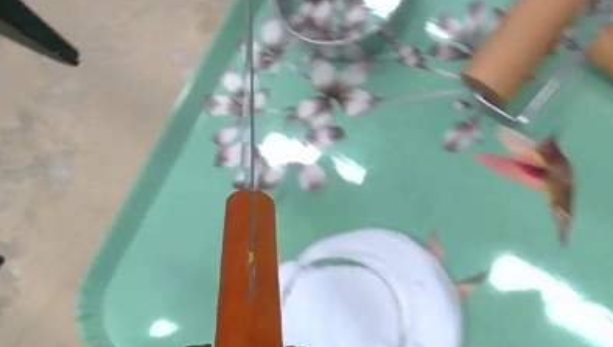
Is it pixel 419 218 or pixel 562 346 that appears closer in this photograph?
pixel 562 346

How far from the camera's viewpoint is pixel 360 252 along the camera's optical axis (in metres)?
0.391

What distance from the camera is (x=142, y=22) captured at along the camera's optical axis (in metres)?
0.481

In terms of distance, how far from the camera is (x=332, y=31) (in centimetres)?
43.1

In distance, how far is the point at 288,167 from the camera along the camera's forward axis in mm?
423

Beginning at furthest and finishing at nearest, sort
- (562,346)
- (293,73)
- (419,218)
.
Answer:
1. (293,73)
2. (419,218)
3. (562,346)

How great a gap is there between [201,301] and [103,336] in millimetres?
75

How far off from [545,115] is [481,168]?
44 millimetres

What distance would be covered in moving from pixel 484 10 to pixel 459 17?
0.014m

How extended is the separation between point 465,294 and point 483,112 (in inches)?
4.06

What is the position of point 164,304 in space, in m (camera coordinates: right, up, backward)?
(-0.094, -0.086, -0.432)

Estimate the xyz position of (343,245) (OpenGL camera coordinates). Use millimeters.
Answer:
(21, -42, -397)

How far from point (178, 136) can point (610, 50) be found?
256 mm

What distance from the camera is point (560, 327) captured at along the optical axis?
360mm

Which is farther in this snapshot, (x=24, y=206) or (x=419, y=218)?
(x=24, y=206)

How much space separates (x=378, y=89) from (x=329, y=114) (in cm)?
3.3

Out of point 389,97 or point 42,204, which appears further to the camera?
point 42,204

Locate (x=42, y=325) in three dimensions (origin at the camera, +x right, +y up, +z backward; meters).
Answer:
(-0.188, -0.108, -0.460)

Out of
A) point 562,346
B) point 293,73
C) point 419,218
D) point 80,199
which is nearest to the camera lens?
point 562,346

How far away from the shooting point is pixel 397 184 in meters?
0.400

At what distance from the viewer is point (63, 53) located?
10.51 inches

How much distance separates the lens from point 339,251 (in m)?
0.397

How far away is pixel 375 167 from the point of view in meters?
0.406
